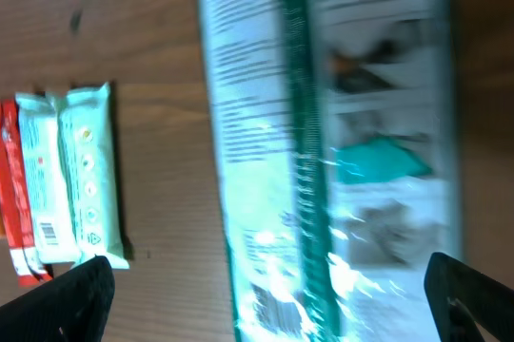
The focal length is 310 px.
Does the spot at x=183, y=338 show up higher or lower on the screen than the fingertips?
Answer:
lower
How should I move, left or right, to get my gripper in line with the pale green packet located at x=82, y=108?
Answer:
left
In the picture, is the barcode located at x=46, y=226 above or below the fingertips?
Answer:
above
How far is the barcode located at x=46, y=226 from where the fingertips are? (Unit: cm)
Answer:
approx. 21.4 cm
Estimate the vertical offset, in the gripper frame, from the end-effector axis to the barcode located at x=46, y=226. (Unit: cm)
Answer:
down: 6.4 cm
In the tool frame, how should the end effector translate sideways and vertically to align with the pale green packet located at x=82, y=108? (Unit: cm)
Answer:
left: 12.8 cm and up: 2.1 cm
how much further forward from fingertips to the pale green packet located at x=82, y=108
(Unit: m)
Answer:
approx. 0.139 m
